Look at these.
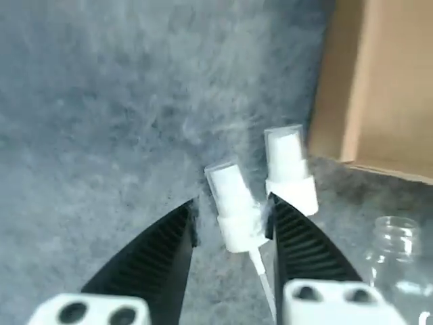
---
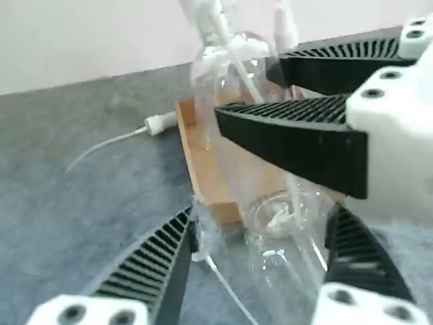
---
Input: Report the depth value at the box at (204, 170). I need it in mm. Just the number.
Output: 332
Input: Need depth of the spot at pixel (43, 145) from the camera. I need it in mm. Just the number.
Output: 371
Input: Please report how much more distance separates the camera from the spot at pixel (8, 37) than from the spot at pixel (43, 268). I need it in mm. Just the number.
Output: 121
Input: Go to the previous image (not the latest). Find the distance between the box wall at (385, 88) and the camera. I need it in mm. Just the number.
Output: 149
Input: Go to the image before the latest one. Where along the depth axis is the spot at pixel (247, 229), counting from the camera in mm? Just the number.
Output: 140
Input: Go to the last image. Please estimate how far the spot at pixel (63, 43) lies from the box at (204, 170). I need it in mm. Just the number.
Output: 271
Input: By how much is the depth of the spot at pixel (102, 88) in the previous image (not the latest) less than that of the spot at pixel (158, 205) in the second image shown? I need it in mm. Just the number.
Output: 161
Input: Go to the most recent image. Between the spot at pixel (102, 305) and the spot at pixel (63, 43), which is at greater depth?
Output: spot at pixel (63, 43)
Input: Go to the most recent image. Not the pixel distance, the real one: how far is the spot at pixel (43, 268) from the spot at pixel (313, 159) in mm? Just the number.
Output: 277
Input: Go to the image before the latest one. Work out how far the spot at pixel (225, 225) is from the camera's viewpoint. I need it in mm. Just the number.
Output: 143
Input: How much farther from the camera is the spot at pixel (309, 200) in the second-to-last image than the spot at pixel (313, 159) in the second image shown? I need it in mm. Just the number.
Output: 55
